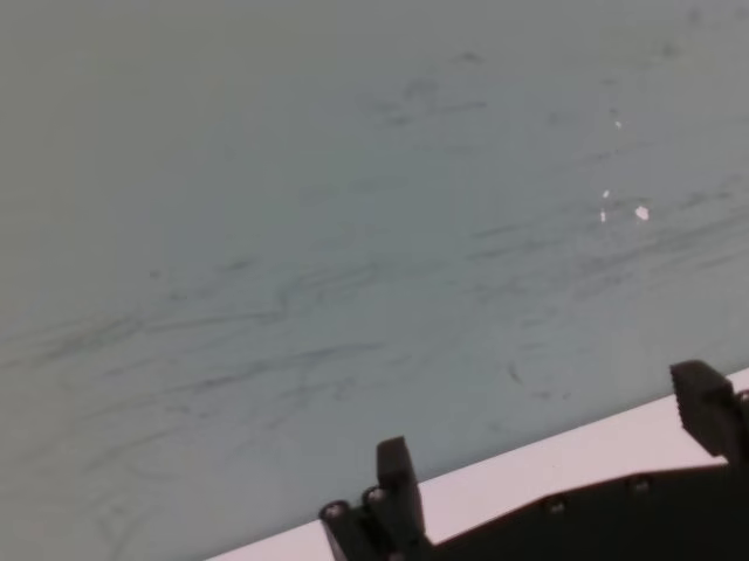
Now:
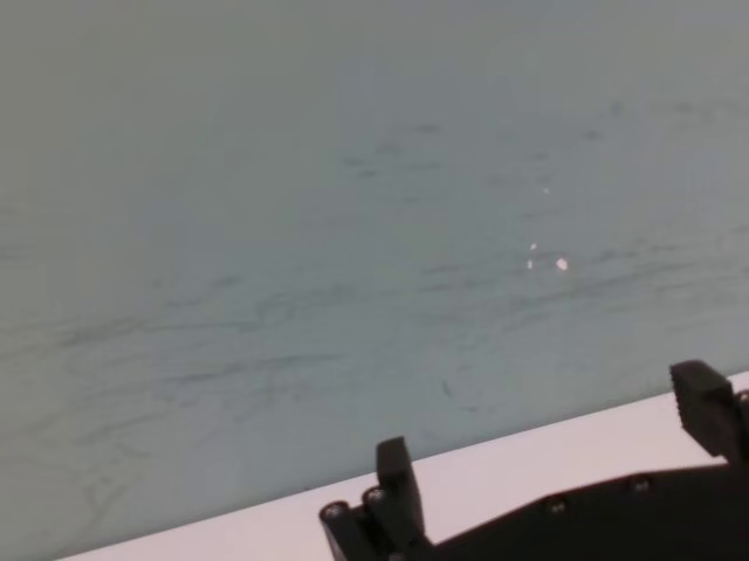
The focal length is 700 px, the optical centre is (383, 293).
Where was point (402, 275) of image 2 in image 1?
[449, 241]
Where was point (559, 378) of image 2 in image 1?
[647, 350]
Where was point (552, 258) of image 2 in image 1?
[631, 207]
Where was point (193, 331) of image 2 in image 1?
[204, 328]
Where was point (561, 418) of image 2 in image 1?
[650, 399]
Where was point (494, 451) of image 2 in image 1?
[575, 445]
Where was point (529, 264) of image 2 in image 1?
[602, 216]
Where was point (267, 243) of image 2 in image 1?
[284, 215]
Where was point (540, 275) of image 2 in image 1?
[616, 228]
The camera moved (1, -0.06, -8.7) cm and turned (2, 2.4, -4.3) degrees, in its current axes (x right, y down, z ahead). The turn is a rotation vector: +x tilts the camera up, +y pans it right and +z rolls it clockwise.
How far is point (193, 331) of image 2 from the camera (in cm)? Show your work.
Match in image 1: (204, 328)
Lens distortion: small
Corrected for the turn = (204, 328) rotated by (-2, -2.4, 4.3) degrees = (169, 338)
Disparity in x = 169 - 193 = -24 px
Pixels from centre = 169 - 383 = -214 px
Depth = (focal length * move right - pixels from centre * move ahead) / disparity = (700 * 1 - (-214) * (-8.7)) / (-24) = (700 - 1861.8) / (-24) = -1161.8 / (-24) = 48.4 cm
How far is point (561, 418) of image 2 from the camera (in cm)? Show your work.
Match in image 1: (650, 399)
Lens distortion: small
Corrected for the turn = (650, 399) rotated by (-2, -2.4, 4.3) degrees = (609, 441)
Disparity in x = 609 - 561 = 48 px
Pixels from centre = 609 - 383 = 226 px
Depth = (focal length * move right - pixels from centre * move ahead) / disparity = (700 * 1 - 226 * (-8.7)) / 48 = (700 - (-1966.2)) / 48 = 2666.2 / 48 = 55.5 cm
